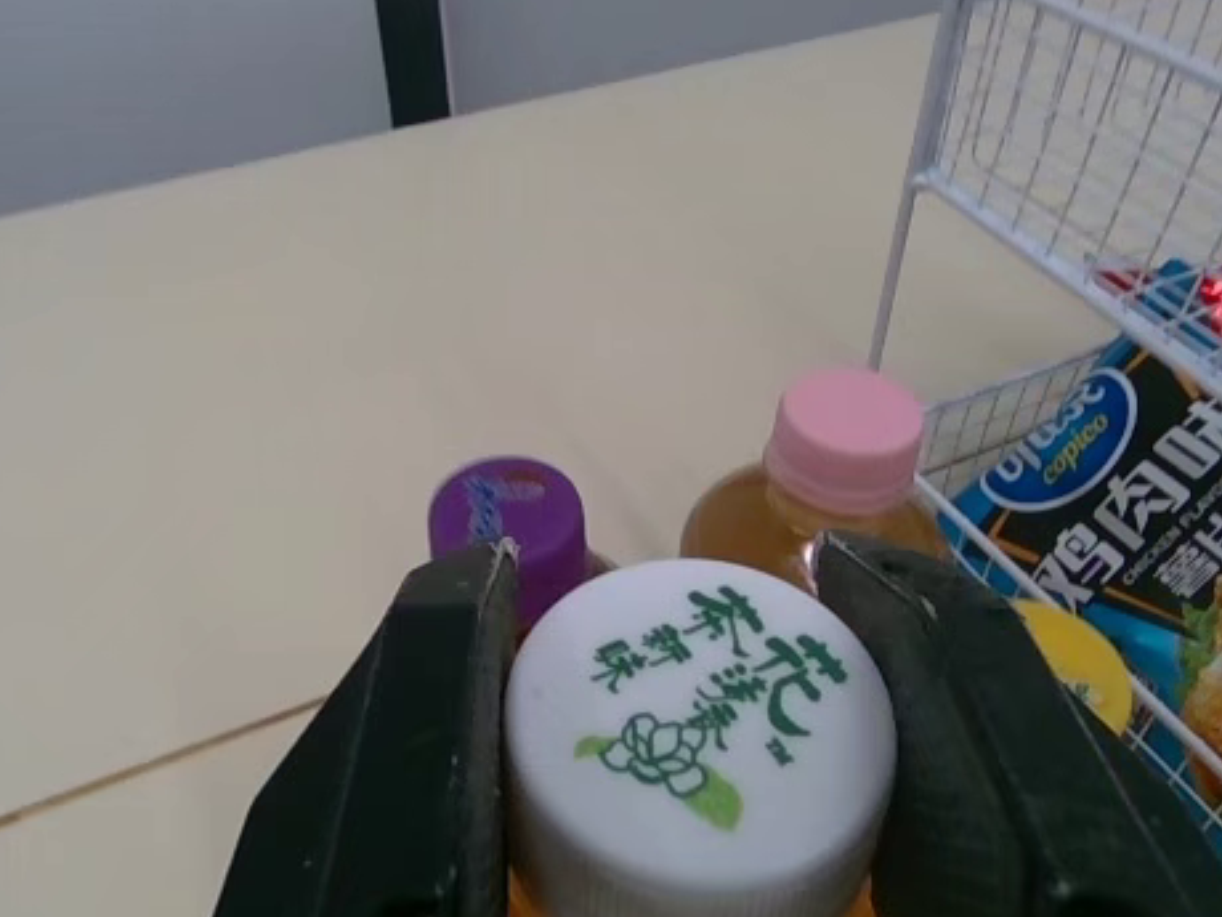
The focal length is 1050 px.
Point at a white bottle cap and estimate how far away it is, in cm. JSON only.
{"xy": [694, 716], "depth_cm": 7.7}
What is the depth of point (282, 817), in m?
0.065
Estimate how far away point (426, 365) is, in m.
0.470
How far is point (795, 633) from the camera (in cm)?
8.4
